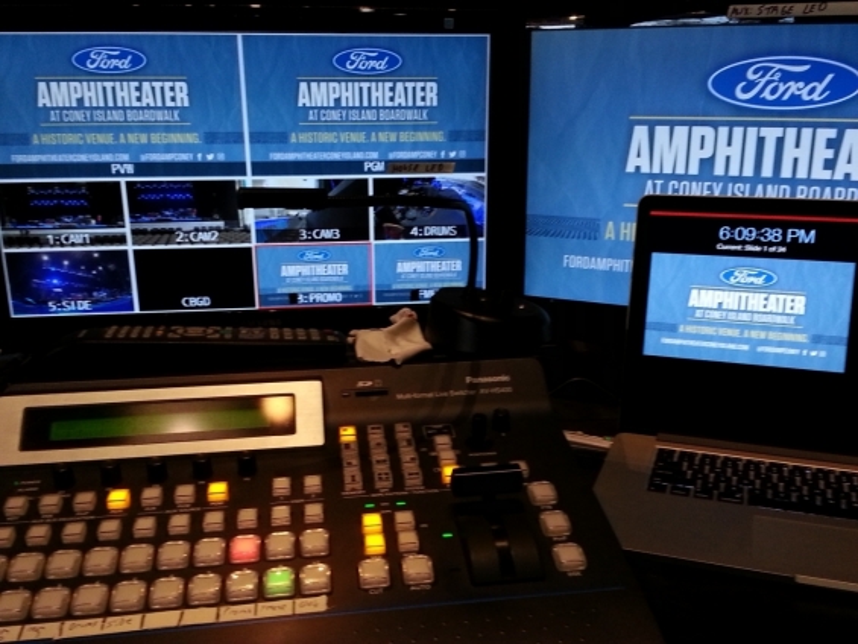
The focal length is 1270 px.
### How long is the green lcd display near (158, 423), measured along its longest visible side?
Best guess, 175mm.

